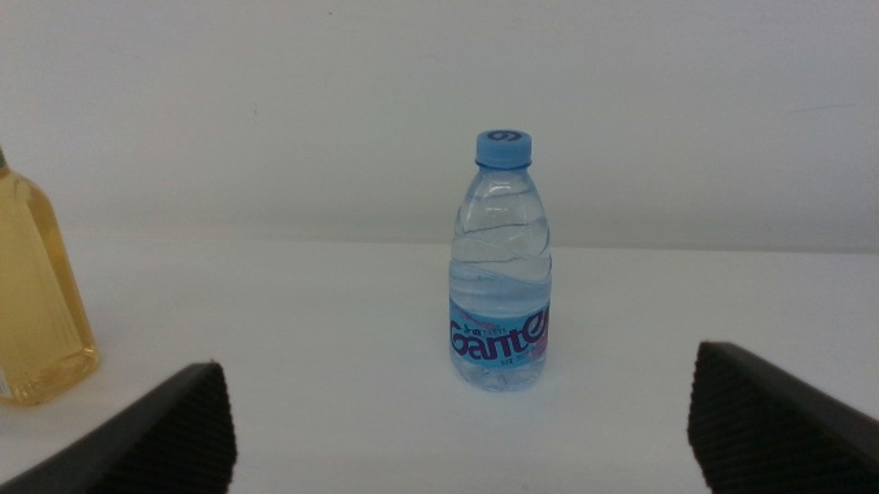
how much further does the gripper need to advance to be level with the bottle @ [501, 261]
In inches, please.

about 8.8 in

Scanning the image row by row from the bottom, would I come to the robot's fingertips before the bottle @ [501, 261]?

yes

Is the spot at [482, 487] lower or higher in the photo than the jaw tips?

lower

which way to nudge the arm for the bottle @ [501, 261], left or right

right

